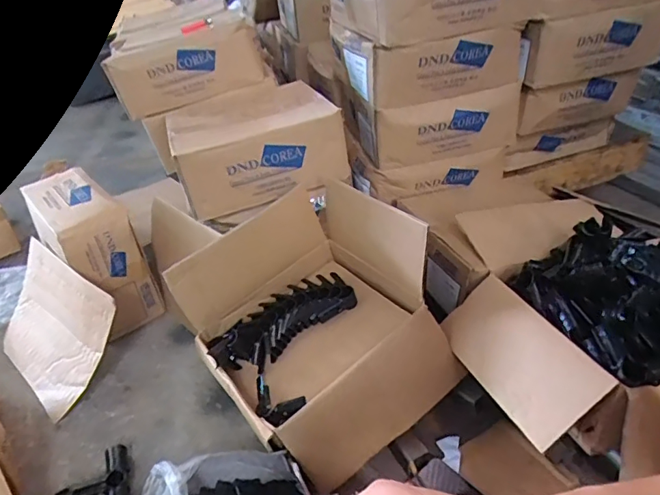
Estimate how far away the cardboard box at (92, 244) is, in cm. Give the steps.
Endpoints: (62, 171), (129, 332)
Real span ≈ 38.7 cm
Apparent span = √((129 - 62)² + (332 - 171)²) = 174 px
Focal length ≈ 500 px
Distance = focal length · real span / apparent span = 500 · 38.7 / 174 = 111.2 cm
